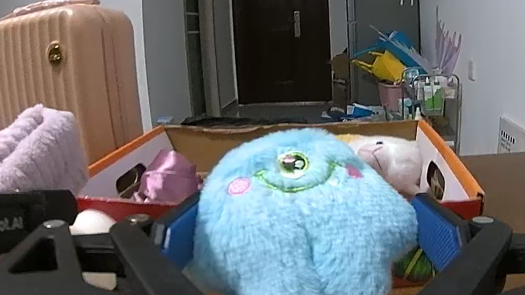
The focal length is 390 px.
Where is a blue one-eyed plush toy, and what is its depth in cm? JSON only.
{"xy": [300, 217], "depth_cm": 12.3}
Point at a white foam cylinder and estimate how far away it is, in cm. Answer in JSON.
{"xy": [93, 222], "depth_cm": 24.3}
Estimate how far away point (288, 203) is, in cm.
12.5
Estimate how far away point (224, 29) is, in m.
4.319
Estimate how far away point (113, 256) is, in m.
0.083
